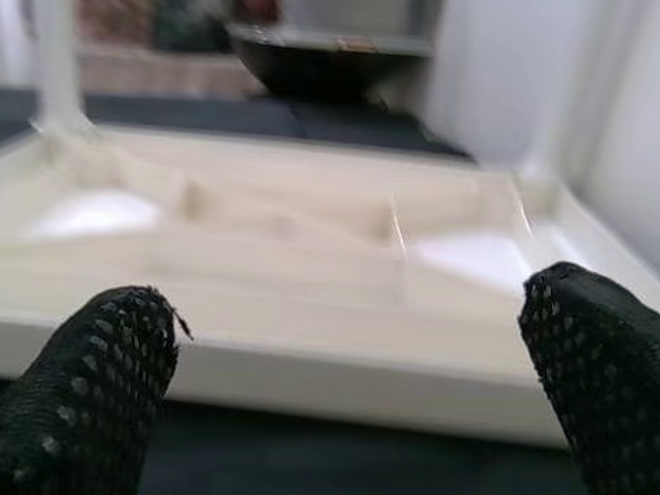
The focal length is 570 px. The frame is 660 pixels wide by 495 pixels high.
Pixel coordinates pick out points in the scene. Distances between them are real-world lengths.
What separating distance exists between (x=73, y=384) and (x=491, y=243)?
0.404m

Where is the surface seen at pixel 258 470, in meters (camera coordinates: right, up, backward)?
(-0.028, -0.088, -0.219)

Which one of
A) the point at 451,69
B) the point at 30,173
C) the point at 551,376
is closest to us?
the point at 551,376

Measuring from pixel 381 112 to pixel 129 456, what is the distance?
82.6 cm

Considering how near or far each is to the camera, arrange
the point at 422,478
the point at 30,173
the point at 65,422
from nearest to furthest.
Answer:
the point at 65,422 < the point at 422,478 < the point at 30,173

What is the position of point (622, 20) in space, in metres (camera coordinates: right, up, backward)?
(0.236, 0.183, -0.483)

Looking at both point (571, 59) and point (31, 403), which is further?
point (571, 59)

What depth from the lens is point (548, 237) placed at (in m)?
0.440

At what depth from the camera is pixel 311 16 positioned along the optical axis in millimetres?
935

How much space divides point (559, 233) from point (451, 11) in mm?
564

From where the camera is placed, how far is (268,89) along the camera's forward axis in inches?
42.33

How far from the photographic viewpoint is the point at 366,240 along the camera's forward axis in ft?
1.233

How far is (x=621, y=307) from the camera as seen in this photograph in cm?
8.1

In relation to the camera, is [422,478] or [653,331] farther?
[422,478]

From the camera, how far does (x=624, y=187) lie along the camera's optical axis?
471mm

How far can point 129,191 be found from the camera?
18.05 inches

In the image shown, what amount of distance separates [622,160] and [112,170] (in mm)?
417

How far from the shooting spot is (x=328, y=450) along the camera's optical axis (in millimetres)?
233

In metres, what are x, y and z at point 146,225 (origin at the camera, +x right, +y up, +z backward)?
(-0.131, 0.016, -0.402)

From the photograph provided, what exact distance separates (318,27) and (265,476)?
852 millimetres

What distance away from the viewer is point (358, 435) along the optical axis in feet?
0.793

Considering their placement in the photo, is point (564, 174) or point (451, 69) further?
point (451, 69)

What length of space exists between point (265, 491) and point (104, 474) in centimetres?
15.8
